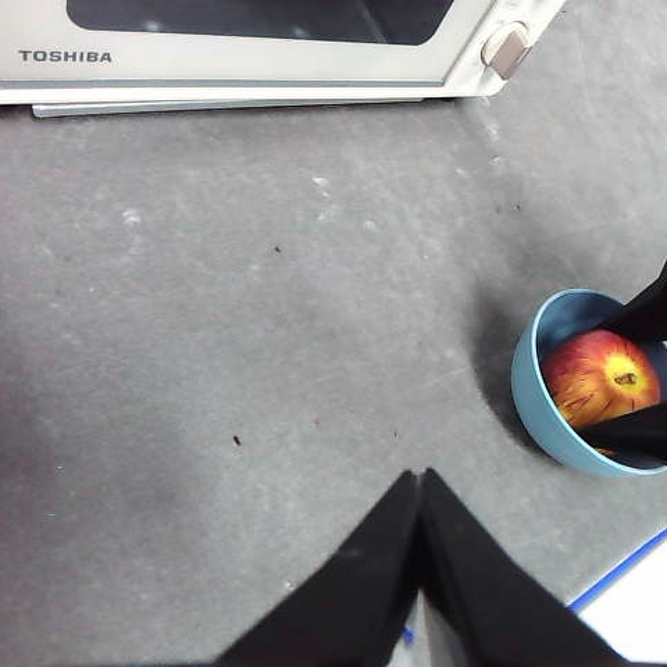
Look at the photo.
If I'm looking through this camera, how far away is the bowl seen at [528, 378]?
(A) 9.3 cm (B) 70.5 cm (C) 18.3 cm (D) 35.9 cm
(D) 35.9 cm
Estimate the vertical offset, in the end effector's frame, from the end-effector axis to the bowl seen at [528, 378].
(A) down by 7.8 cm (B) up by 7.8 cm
(A) down by 7.8 cm
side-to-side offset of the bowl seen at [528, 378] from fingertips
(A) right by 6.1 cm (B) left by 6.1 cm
(A) right by 6.1 cm
